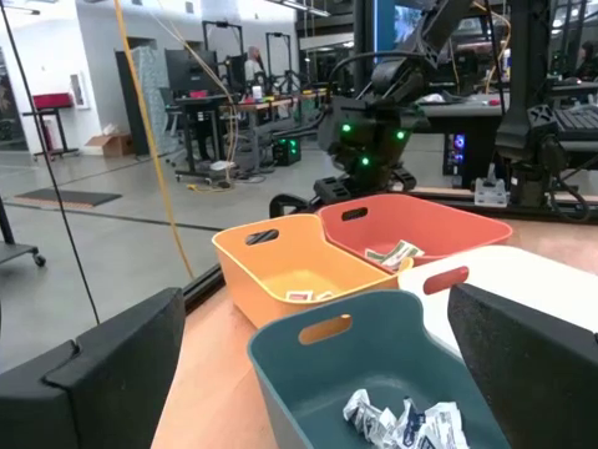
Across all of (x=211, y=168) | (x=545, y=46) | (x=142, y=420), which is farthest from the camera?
(x=211, y=168)

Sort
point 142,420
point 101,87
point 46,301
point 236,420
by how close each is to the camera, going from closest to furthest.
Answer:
point 142,420, point 236,420, point 46,301, point 101,87

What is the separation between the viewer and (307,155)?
4.550m

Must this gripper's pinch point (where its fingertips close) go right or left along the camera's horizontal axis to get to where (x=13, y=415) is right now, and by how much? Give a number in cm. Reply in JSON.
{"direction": "left", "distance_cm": 3.9}

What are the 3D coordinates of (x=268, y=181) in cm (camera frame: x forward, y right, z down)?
(355.9, -27.5, -37.8)

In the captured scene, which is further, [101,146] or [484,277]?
[101,146]

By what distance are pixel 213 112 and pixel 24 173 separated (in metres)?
2.170

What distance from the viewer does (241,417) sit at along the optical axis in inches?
12.90

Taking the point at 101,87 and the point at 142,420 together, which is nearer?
the point at 142,420

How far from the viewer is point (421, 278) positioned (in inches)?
14.15

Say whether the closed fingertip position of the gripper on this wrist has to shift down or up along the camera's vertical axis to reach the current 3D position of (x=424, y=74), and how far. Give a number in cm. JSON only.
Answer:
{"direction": "up", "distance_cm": 22.1}

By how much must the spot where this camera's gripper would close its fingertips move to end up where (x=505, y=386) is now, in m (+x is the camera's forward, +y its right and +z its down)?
(-0.024, 0.039, 0.014)

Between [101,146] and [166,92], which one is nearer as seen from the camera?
[166,92]

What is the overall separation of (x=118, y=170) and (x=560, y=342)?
472.0 centimetres

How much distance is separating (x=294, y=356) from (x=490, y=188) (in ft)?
1.906

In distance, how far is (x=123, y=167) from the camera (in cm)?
439.1

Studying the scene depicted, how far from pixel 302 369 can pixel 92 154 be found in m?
5.339

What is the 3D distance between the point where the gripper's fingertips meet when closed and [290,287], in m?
0.411

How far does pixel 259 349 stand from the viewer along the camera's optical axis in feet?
0.945

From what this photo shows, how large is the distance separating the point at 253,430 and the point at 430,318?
165 mm

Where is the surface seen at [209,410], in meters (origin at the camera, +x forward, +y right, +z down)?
(0.334, -0.076, 0.157)

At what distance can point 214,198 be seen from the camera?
3.130 m

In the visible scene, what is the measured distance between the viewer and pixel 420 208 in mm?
573

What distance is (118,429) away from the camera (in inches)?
2.78

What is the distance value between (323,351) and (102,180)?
421.2cm

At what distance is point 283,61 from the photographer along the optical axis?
4.722 m

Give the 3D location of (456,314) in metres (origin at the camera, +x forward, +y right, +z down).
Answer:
(0.105, 0.040, 0.023)
